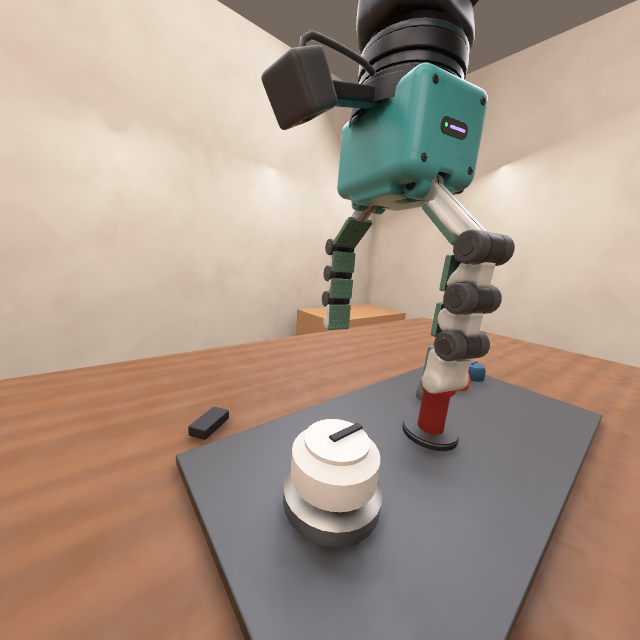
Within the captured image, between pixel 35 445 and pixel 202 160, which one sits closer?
pixel 35 445

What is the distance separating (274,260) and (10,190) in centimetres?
154.2

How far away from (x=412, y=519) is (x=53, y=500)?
31.3 cm

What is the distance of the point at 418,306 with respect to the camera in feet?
9.027

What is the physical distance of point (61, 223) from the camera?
151.7cm

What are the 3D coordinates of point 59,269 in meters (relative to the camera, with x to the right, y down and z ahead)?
(-1.470, -0.285, 1.552)

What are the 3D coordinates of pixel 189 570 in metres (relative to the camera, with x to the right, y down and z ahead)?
(-0.093, 0.179, 0.196)

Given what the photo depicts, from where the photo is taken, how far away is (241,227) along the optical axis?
7.045ft

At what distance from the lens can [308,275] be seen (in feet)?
8.716

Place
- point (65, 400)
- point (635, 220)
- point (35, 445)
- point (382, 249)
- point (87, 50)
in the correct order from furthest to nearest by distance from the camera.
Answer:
1. point (382, 249)
2. point (635, 220)
3. point (87, 50)
4. point (65, 400)
5. point (35, 445)

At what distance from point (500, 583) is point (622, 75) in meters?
2.702

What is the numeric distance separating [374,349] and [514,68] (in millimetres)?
2618

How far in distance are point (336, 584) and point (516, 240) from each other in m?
2.518

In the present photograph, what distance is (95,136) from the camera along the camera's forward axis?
1526mm

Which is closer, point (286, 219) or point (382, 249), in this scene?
point (286, 219)

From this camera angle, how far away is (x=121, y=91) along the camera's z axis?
1.552 meters

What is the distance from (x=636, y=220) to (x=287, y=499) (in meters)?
2.451

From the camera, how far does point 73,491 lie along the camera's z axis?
25.1 centimetres

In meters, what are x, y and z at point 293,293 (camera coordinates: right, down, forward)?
(-0.250, -0.250, 2.592)

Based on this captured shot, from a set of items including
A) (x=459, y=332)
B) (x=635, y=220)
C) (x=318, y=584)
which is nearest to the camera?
(x=459, y=332)

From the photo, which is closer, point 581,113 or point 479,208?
point 581,113

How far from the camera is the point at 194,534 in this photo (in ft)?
0.726

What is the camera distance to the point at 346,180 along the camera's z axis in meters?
0.192
